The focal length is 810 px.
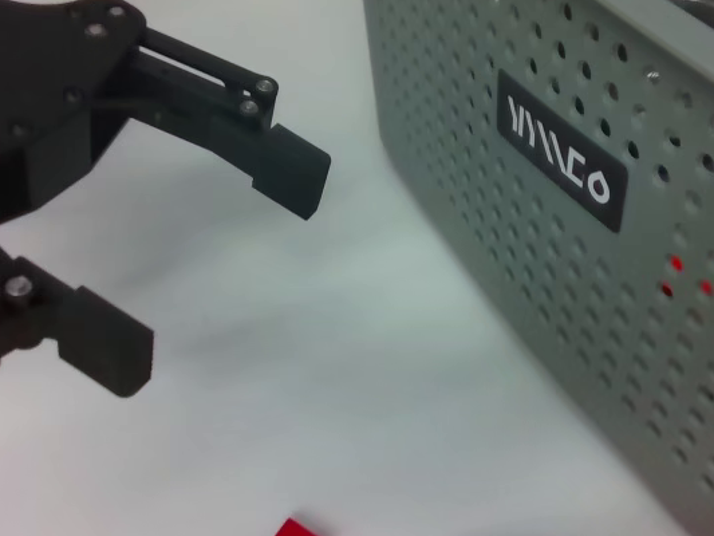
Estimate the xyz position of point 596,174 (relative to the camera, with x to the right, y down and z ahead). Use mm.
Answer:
(60, -23, 201)

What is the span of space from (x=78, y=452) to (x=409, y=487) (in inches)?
4.53

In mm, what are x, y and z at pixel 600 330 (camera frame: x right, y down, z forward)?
(70, 18, 231)

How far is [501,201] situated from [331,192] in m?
0.120

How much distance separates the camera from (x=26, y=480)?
0.281 meters

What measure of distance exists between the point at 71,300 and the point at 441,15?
0.460 ft

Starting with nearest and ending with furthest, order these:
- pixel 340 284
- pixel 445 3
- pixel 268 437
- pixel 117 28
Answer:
pixel 117 28 < pixel 445 3 < pixel 268 437 < pixel 340 284

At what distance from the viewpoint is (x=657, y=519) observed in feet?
0.818

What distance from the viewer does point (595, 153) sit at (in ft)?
0.649

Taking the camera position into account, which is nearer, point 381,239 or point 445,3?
point 445,3

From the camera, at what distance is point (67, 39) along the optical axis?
0.201 meters

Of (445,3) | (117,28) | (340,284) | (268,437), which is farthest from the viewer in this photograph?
(340,284)

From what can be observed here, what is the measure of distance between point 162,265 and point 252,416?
0.086 metres

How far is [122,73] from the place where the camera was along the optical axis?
8.29 inches

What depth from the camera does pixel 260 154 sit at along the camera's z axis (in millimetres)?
233

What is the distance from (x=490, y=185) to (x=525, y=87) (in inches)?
1.91

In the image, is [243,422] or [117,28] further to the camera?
[243,422]

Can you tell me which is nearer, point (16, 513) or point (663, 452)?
point (663, 452)

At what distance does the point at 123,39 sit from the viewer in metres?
0.207

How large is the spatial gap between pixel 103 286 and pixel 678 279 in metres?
0.231

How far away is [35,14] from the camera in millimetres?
201

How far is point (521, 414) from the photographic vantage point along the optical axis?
0.913 ft

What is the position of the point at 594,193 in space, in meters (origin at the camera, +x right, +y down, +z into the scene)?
(0.061, -0.019, 0.206)
